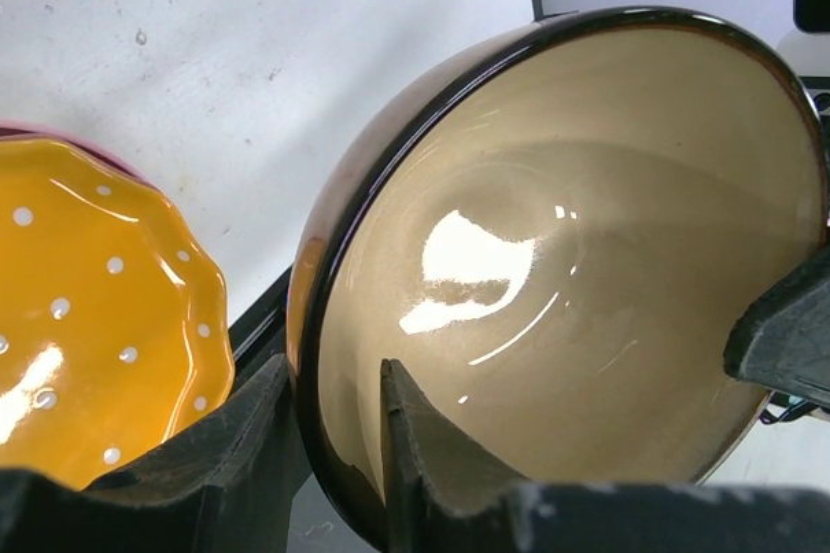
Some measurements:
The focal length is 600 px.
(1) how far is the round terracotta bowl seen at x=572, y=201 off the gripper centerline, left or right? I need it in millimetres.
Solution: right 61
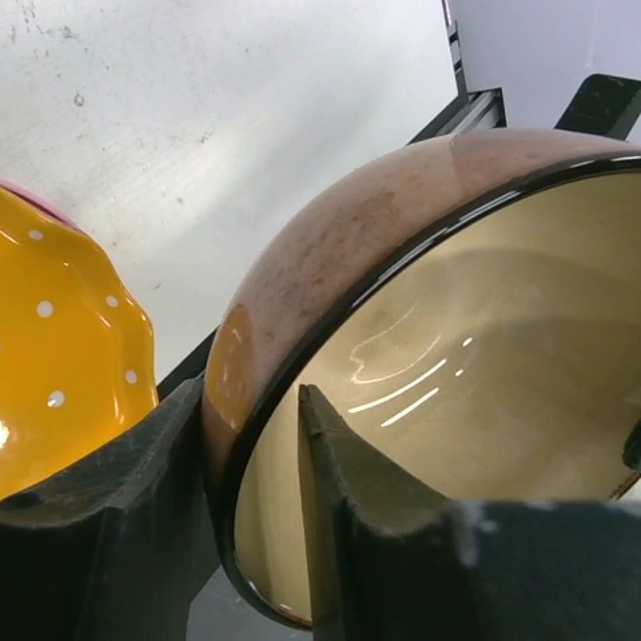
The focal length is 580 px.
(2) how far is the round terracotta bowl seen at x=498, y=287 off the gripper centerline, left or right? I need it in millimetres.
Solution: right 69
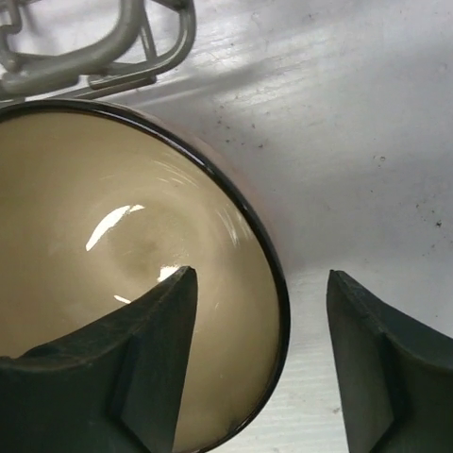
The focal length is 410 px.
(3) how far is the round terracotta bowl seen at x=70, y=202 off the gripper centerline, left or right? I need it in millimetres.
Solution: left 78
